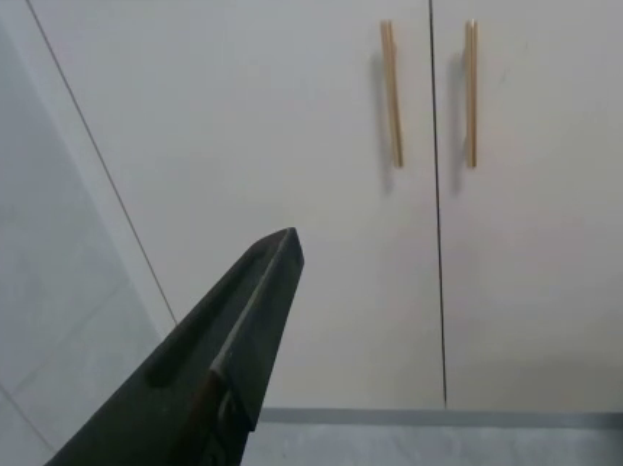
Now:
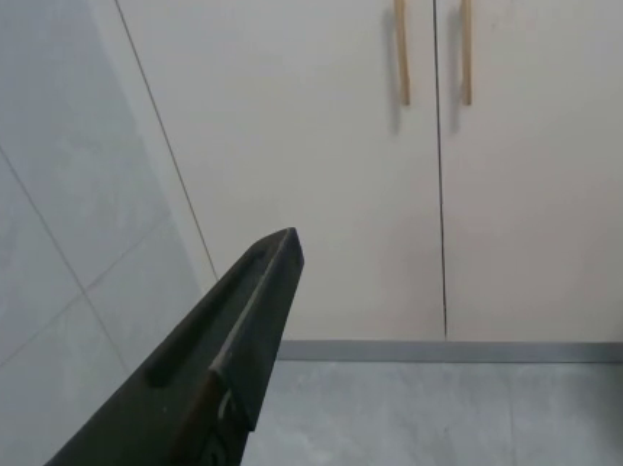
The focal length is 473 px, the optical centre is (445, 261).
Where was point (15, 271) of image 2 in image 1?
out of view
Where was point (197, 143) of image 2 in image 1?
[155, 203]
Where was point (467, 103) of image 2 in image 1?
[471, 165]
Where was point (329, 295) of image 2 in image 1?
[314, 361]
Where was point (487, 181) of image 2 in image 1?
[494, 246]
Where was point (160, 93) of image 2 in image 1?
[107, 147]
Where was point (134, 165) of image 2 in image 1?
[79, 230]
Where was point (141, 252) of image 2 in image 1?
[90, 329]
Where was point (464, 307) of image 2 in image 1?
[466, 374]
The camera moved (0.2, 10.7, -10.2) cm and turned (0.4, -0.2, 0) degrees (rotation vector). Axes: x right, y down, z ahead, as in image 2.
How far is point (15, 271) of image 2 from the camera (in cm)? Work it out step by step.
Same point in image 1: out of view, so can't triangulate
Depth by eye: about 51.2 cm
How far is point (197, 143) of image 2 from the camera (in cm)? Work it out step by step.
Same point in image 1: (155, 203)
Lens distortion: small
Without the rotation = (155, 203) rotated by (-0.4, 0.2, 0) degrees = (158, 206)
Shift in y = 206 - 143 = 63 px
Pixels from centre = 206 - 261 = -55 px
Depth = (focal length * move down - pixels from centre * move ahead) / shift = (473 * 10.7 - (-55) * (-10.2)) / 63 = (5061.1 - 561) / 63 = 4500.1 / 63 = 71.4 cm
